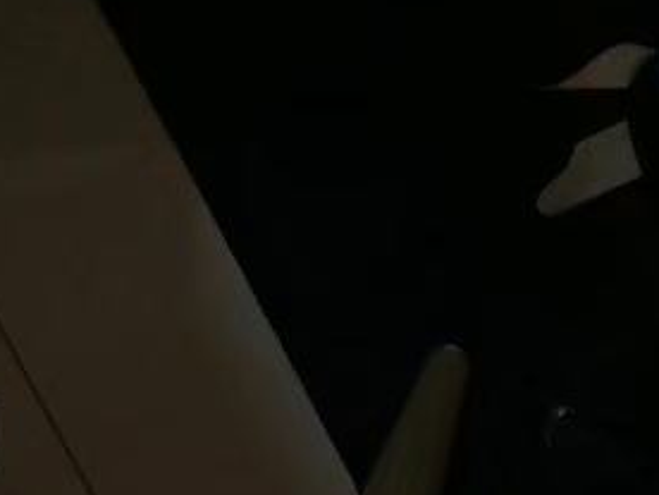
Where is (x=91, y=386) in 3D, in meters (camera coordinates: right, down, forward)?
(-0.164, 0.095, 0.653)

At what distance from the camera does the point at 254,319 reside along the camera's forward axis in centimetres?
62.1

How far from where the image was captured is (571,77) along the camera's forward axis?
0.56m

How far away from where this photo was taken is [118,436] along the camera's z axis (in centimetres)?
65.7

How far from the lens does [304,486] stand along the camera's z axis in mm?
637

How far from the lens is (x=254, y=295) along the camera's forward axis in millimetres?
618

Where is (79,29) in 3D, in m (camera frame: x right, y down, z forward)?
(-0.156, -0.135, 0.605)

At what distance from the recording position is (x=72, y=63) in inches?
24.03

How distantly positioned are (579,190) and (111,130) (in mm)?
285

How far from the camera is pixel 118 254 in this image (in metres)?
0.63

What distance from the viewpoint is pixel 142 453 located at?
2.153 feet

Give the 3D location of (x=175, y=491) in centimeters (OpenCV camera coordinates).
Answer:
(-10.7, 16.9, 65.7)

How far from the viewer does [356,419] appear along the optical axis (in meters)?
0.62

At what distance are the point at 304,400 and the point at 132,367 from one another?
12.0 cm
